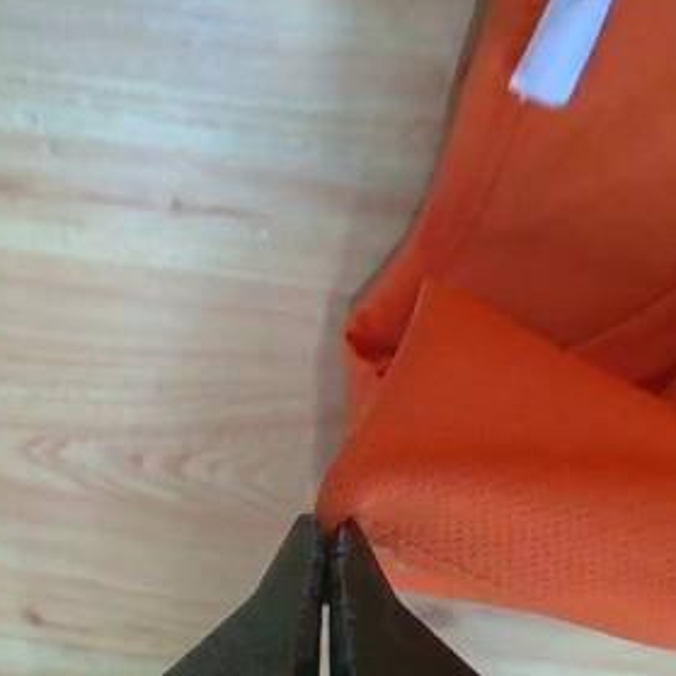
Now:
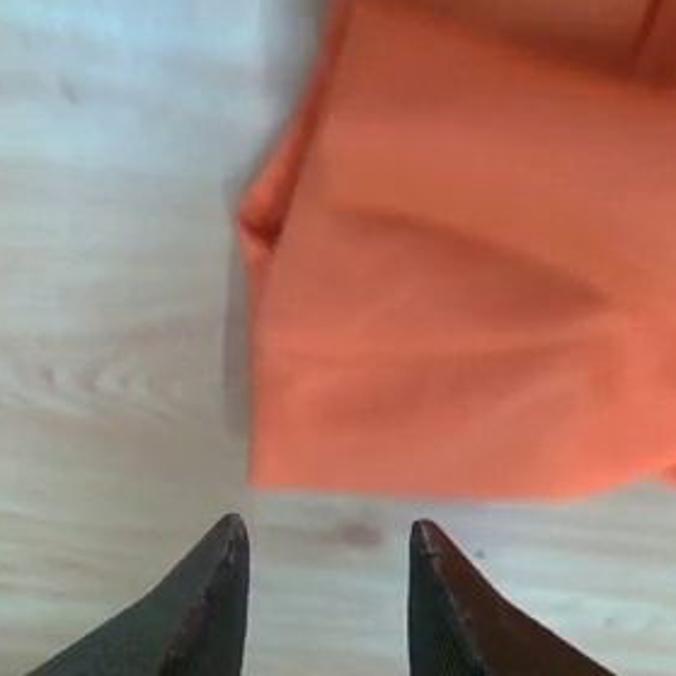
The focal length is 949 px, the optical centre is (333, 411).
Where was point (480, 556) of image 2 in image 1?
[553, 639]
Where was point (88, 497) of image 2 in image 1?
[168, 571]
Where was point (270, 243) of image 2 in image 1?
[371, 359]
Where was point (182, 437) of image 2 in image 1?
[266, 521]
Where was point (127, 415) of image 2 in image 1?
[212, 500]
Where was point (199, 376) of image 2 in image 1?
[287, 468]
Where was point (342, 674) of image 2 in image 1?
out of view
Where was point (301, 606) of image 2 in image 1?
out of view
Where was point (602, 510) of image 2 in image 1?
out of view
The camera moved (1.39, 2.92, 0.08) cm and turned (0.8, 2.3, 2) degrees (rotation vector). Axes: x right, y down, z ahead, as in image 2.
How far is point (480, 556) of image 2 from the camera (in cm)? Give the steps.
In image 1: (553, 639)
Lens distortion: small
Without the rotation = (553, 639) rotated by (-0.8, -2.3, -2) degrees = (522, 644)
Disparity in y = 644 - 556 = 88 px
Pixels from centre = 644 - 411 = 233 px
Depth = (focal length × move down - pixels from centre × move ahead) / disparity = (949 × 2.92 - 233 × 0.08) / 88 = (2771.08 - 18.64) / 88 = 2752.44 / 88 = 31.3 cm
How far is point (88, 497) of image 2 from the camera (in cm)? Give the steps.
In image 1: (168, 571)
Lens distortion: small
Without the rotation = (168, 571) rotated by (-0.8, -2.3, -2) degrees = (134, 592)
Disparity in y = 592 - 497 = 95 px
Pixels from centre = 592 - 411 = 181 px
Depth = (focal length × move down - pixels from centre × move ahead) / disparity = (949 × 2.92 - 181 × 0.08) / 95 = (2771.08 - 14.48) / 95 = 2756.6 / 95 = 29.0 cm
